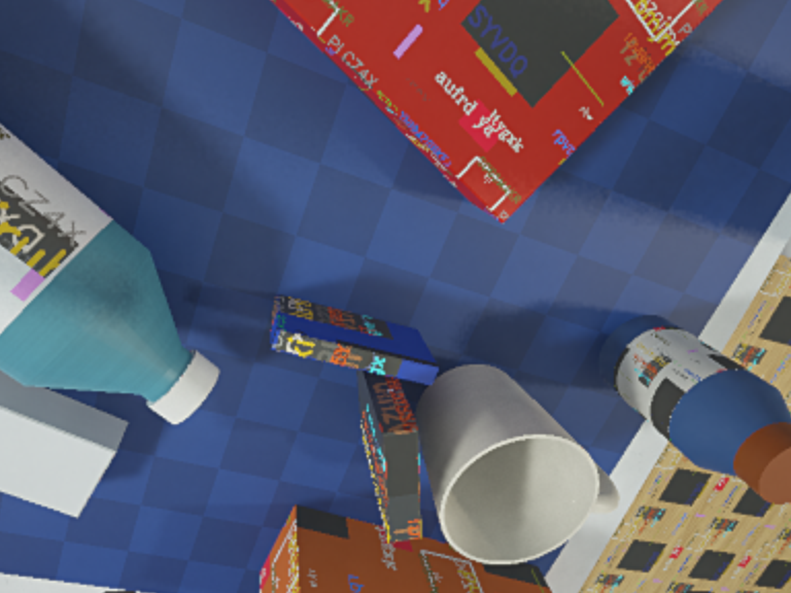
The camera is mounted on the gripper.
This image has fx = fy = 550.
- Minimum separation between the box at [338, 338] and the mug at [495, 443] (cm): 2
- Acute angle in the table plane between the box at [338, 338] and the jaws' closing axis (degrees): 18
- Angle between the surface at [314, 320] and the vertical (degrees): 0
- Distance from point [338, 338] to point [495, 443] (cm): 8
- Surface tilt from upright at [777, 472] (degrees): 89
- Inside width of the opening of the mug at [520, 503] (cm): 7
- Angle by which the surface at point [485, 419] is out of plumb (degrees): 5
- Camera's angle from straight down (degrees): 25
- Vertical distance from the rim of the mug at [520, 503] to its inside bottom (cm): 7
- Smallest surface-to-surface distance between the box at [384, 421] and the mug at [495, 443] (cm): 1
